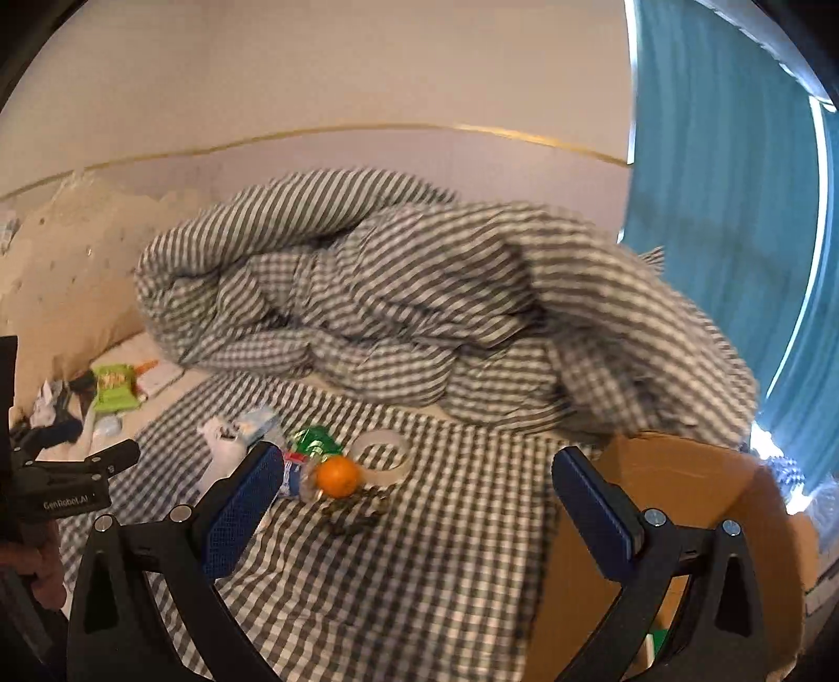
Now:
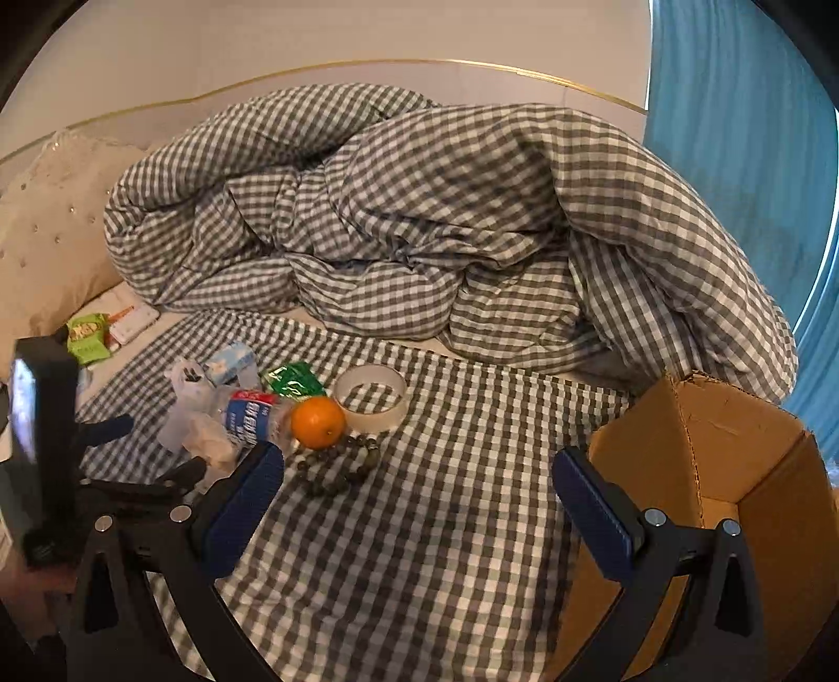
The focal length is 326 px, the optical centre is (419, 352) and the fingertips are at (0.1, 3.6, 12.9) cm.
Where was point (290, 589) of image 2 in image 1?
[319, 607]
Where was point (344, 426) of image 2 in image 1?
[359, 480]
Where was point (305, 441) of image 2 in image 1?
[328, 491]
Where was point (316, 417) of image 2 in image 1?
[336, 472]
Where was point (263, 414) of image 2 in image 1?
[295, 471]
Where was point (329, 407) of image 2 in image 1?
[345, 464]
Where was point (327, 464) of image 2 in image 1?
[346, 510]
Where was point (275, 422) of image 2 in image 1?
[303, 477]
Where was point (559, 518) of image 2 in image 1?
[536, 550]
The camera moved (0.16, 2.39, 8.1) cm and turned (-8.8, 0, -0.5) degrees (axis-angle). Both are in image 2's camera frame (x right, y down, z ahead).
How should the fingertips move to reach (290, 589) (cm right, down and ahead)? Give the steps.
Same point in image 1: (319, 607)
Lens distortion: too large to triangulate
Depth ≈ 19.6 cm
Right of the camera ≈ -10.5 cm
Down from the camera ≈ 19.3 cm
Offset = (right, down, depth) − fingertips = (-10.5, 19.3, 19.6) − (0.1, 3.6, 12.9) = (-10.6, 15.7, 6.7) cm
Between the fingers? no
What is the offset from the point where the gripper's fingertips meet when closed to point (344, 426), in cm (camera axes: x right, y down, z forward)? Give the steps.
Same point in image 1: (359, 480)
Lens distortion: too large to triangulate
Depth ≈ 31.9 cm
Right of the camera ≈ -7.7 cm
Down from the camera ≈ 7.6 cm
Offset = (right, down, depth) − fingertips = (-7.7, 7.6, 31.9) − (0.1, 3.6, 12.9) = (-7.8, 4.0, 19.0) cm
Between the fingers? no
